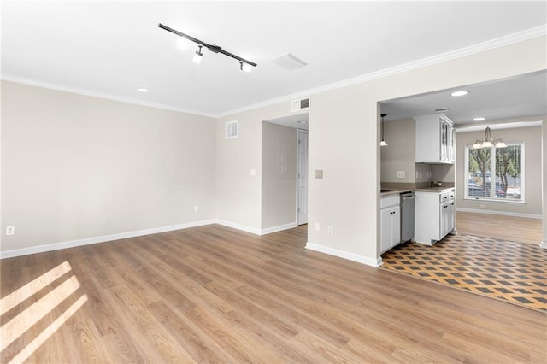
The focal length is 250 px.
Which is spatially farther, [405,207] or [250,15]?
[405,207]

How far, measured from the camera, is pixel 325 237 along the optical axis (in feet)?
13.0

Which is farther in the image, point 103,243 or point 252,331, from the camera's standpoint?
point 103,243

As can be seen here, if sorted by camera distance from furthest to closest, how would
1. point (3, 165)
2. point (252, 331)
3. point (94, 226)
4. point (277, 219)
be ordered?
point (277, 219)
point (94, 226)
point (3, 165)
point (252, 331)

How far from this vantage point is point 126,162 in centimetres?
477

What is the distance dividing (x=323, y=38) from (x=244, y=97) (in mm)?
2300

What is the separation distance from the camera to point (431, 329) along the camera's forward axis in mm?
2051

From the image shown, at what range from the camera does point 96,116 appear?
4.41 metres

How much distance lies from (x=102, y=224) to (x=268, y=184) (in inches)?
123

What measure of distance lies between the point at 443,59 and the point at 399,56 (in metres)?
0.47

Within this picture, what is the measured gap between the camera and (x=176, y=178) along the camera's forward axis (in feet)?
17.9

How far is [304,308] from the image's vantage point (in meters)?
2.38

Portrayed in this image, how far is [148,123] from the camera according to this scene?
197 inches

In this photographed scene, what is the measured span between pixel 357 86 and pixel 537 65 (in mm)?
1772

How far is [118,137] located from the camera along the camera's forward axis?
4.66 m

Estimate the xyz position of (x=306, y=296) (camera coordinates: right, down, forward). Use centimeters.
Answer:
(34, 117, 259)

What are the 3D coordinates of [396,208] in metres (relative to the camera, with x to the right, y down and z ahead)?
(1.99, 0.44, 4.11)

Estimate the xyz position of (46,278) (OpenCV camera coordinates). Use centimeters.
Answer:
(-270, 114, 301)

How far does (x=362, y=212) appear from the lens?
3551 millimetres

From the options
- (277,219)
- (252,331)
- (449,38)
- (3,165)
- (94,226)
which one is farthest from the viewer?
(277,219)

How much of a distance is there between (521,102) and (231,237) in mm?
5465

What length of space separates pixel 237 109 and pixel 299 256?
3371mm

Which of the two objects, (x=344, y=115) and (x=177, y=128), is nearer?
(x=344, y=115)
